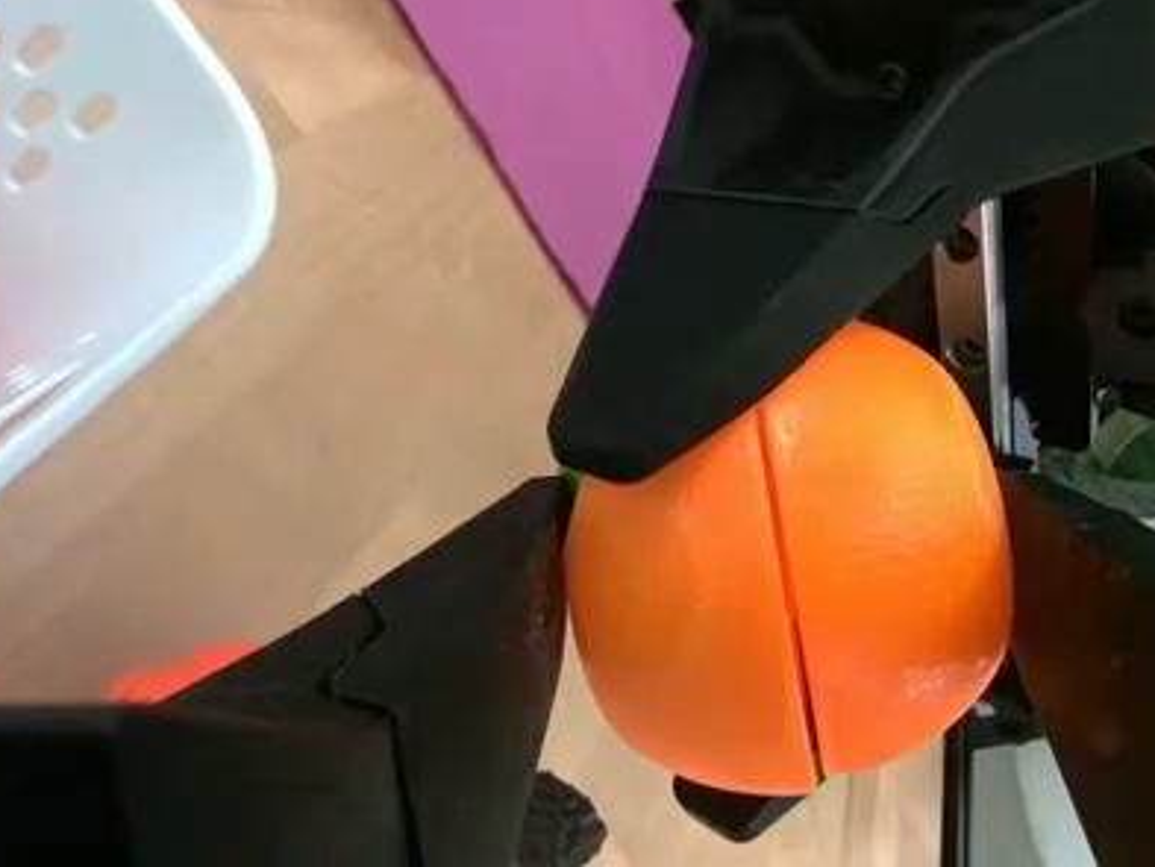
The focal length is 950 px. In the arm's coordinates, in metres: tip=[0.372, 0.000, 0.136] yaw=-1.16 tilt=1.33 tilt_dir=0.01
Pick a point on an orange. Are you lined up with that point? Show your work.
Orange: at (789, 562)
Where the gripper would land, going straight down: (49, 760)
Offset right in the picture ~ -0.011 m (measured in the arm's xy plane; from this camera angle, the point appears right of the landing spot)
Offset up in the picture ~ -0.015 m (measured in the arm's xy plane; from this camera angle, the point appears above the landing spot)
Picture right, in the arm's axes = (cos(yaw), sin(yaw)) = (cos(-1.16), sin(-1.16)) = (0.399, -0.917)
Picture up, in the arm's axes = (-sin(yaw), cos(yaw)) = (0.917, 0.399)
Move = offset right * picture right + offset up * picture up = -0.011 * (0.399, -0.917) + (-0.015) * (0.917, 0.399) = (-0.018, 0.004) m
Goal = tip + move = (0.372, 0.000) + (-0.018, 0.004) = (0.354, 0.004) m
Length of the move = sqrt((-0.018)**2 + 0.004**2) = 0.018 m
Lined up (within 0.02 m)? 0.018 < 0.02, so yes
